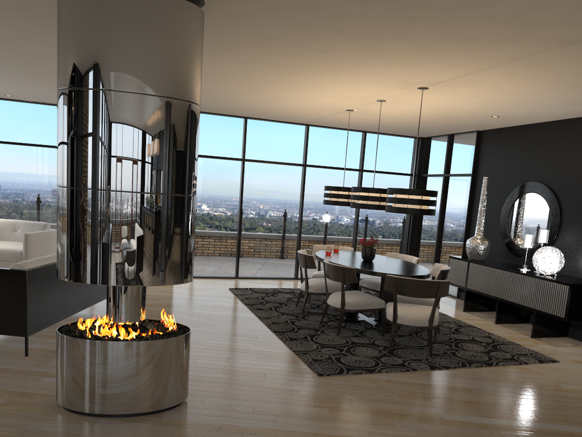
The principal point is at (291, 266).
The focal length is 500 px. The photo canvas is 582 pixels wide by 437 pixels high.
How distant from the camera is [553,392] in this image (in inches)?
171

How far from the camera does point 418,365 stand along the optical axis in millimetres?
4790

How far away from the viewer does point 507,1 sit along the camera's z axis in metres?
2.91

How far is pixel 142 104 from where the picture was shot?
9.97 feet

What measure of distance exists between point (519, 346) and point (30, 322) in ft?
16.5

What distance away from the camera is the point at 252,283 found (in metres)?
8.39

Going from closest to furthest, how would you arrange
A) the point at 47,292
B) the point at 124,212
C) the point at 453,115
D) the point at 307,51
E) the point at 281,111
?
the point at 124,212 → the point at 307,51 → the point at 47,292 → the point at 453,115 → the point at 281,111

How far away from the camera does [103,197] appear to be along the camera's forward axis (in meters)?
3.08

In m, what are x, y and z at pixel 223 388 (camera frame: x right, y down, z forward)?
(-0.53, 0.95, 3.94)

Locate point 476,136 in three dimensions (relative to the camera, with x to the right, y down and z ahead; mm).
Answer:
(2947, -2059, 7969)

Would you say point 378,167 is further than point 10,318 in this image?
Yes

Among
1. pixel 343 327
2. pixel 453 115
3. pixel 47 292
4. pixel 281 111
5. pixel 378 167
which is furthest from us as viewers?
pixel 378 167

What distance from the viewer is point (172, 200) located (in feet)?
10.6

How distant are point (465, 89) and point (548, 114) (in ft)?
5.71

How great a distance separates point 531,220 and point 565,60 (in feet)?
11.0

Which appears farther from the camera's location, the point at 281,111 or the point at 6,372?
the point at 281,111

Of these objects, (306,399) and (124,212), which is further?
(306,399)

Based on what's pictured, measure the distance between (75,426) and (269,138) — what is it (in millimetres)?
6345

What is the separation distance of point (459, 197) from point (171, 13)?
6.47m

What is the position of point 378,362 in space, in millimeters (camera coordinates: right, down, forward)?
(833, 912, 4792)

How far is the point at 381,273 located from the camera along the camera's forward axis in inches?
213

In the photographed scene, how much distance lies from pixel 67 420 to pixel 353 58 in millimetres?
3608

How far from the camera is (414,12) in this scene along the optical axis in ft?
10.4
